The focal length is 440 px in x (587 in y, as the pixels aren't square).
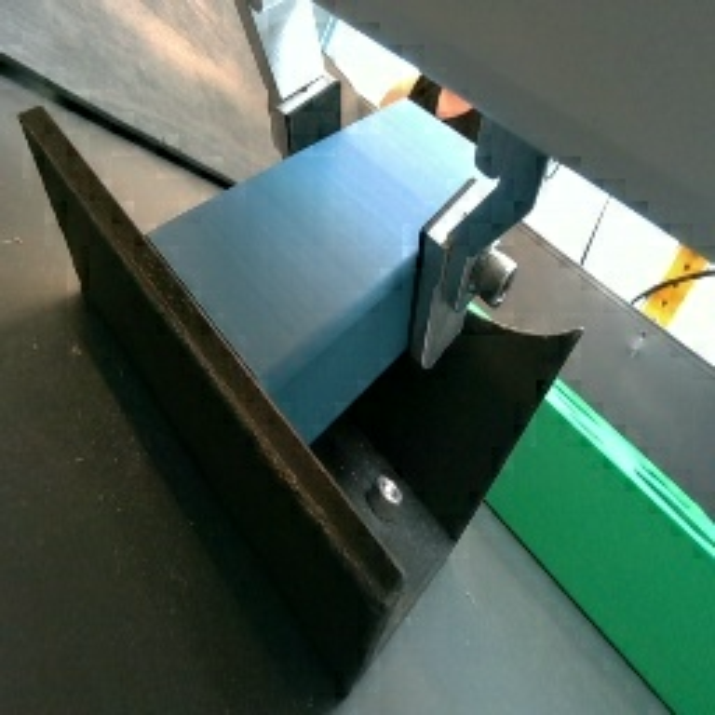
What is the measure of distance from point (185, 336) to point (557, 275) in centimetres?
54.4

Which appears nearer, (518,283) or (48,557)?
(48,557)

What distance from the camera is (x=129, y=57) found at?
30.1cm

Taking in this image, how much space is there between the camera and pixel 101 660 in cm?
6.9

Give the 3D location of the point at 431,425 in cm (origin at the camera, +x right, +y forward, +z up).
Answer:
(2.9, 15.6, -1.8)

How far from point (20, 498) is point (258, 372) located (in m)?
0.046

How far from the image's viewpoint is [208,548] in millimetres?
96

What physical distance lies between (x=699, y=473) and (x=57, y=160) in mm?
579

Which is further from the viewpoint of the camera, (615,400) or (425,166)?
(615,400)

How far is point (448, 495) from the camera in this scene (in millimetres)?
153

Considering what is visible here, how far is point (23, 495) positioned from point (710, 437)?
585 mm

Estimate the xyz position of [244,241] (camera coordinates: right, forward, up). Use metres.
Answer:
(-0.025, 0.106, 0.021)

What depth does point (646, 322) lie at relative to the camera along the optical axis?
498mm

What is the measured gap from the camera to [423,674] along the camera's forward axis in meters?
0.110

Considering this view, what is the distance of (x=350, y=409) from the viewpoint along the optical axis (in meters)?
0.171

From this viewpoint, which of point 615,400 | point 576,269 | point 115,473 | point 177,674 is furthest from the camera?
point 576,269

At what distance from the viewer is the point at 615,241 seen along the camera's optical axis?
1585 millimetres

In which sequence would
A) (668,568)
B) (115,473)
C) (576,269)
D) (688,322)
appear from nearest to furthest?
1. (115,473)
2. (668,568)
3. (576,269)
4. (688,322)

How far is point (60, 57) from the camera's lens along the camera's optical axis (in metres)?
0.257

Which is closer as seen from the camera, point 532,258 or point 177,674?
point 177,674

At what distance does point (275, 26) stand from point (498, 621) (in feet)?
0.517

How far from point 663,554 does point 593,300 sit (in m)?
0.391

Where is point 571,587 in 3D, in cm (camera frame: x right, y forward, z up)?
(10.2, 19.9, -8.0)
